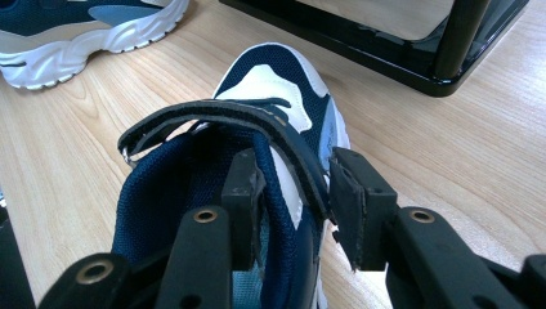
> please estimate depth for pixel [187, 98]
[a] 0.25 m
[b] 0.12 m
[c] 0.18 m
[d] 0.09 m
[a]
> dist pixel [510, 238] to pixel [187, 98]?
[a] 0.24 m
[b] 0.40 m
[a]
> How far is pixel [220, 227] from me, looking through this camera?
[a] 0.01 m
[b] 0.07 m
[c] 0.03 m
[b]
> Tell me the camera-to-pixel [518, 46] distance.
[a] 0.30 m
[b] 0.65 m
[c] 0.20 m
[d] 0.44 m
[c]
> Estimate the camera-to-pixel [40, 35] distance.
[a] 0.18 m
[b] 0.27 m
[b]
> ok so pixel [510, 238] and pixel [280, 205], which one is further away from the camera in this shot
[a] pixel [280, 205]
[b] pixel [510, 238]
[b]
